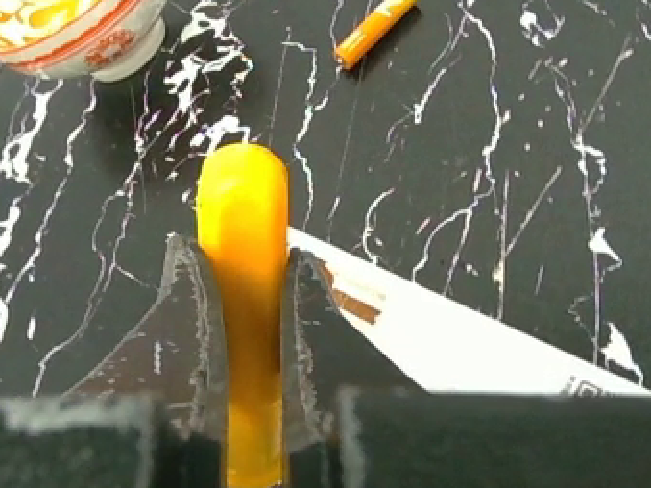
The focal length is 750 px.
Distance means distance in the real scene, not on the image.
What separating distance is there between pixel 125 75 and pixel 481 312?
23.7 cm

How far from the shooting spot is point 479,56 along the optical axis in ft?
0.954

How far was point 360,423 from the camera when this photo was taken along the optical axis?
3.9cm

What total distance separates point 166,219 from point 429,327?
0.132 m

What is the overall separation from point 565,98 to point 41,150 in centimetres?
25.8

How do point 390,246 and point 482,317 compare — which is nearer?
point 482,317

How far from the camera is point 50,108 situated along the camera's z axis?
0.398 metres

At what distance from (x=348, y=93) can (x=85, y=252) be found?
0.133m

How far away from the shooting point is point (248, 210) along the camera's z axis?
0.123m

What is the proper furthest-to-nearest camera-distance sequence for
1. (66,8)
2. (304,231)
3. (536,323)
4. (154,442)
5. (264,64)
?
(66,8) → (264,64) → (304,231) → (536,323) → (154,442)

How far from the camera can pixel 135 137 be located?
1.157ft

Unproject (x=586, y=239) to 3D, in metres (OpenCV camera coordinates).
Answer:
(0.079, -0.002, 0.235)

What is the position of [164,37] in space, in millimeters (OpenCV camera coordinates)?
(-86, -110, 388)

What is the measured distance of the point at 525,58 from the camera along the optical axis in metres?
0.282

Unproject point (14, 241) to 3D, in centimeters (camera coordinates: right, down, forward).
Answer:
(-14.8, -0.1, 34.8)

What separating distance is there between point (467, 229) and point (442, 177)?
0.080 feet

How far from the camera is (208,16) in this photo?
38.3 centimetres

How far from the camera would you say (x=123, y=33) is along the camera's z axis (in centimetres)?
33.7

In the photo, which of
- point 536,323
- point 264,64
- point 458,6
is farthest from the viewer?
point 264,64

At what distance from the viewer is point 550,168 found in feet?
0.830

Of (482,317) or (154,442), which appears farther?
(482,317)

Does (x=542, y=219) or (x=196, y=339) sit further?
(x=542, y=219)

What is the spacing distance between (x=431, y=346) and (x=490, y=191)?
0.060 m
